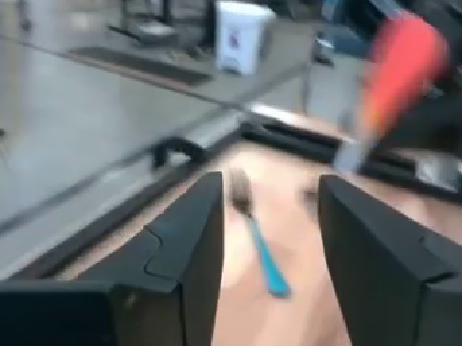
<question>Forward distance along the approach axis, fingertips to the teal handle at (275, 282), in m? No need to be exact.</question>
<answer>0.25 m</answer>
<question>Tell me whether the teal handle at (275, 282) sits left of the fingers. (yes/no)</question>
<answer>no</answer>
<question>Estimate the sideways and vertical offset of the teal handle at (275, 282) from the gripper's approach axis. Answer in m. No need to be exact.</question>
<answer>0.03 m right, then 0.24 m down</answer>
